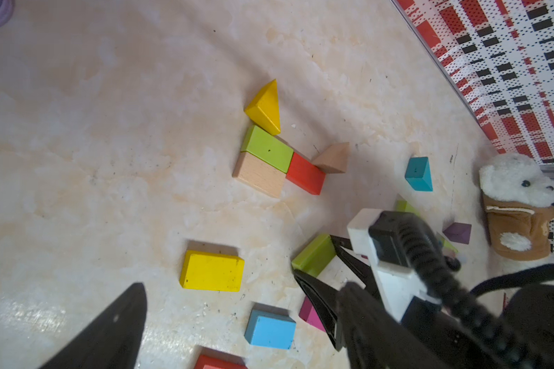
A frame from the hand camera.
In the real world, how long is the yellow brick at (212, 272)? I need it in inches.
Roughly 2.5 inches
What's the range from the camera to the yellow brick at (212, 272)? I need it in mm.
Roughly 231 millimetres
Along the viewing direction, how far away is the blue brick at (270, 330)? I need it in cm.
Roughly 26.0 centimetres
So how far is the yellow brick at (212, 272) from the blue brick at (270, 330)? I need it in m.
Roughly 0.099 metres
